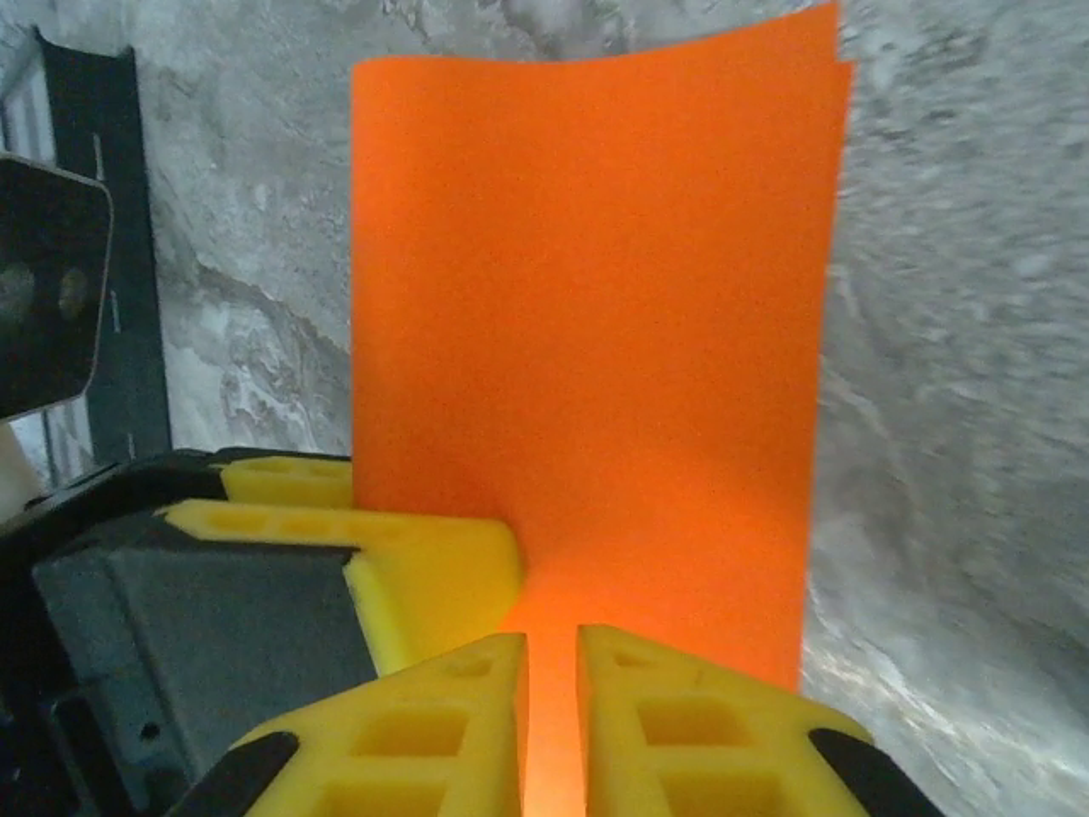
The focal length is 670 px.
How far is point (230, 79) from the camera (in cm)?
26.0
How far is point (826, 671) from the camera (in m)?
0.110
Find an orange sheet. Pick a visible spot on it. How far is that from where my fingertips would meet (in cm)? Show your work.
Where the fingertips would meet: at (554, 661), depth: about 9.3 cm
Orange sheet: at (591, 239), depth: about 12.1 cm
Ahead = object depth - fingertip depth = 12.1 - 9.3 = 2.8 cm
Right of the fingertips: about 0.7 cm
Down from the fingertips: about -6.6 cm
Straight-line distance = sqrt(ahead^2 + right^2 + down^2) = sqrt(2.8^2 + 0.7^2 + (-6.6)^2) = 7.2 cm
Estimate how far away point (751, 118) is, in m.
0.105
